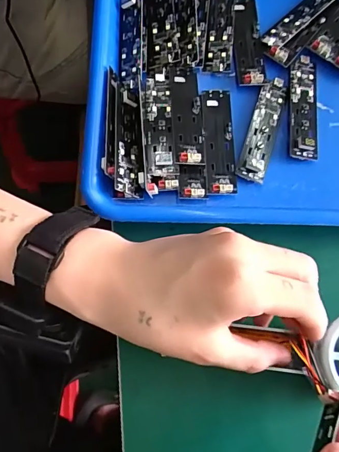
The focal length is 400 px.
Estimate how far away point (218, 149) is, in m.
0.311
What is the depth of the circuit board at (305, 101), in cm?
32.4
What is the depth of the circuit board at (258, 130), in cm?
31.9
